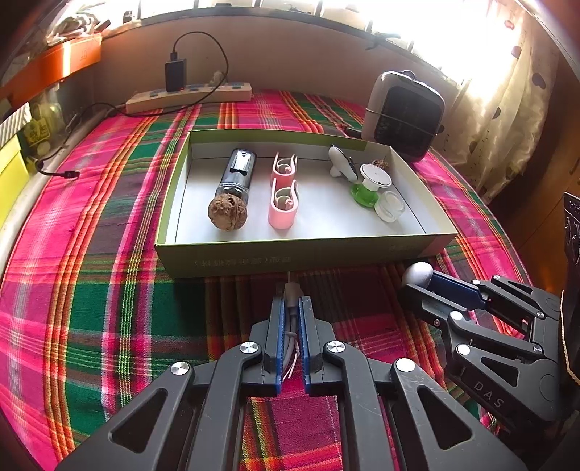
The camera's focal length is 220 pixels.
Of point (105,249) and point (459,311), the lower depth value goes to point (459,311).
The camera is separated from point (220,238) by six inches.
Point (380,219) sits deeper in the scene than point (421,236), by two inches.
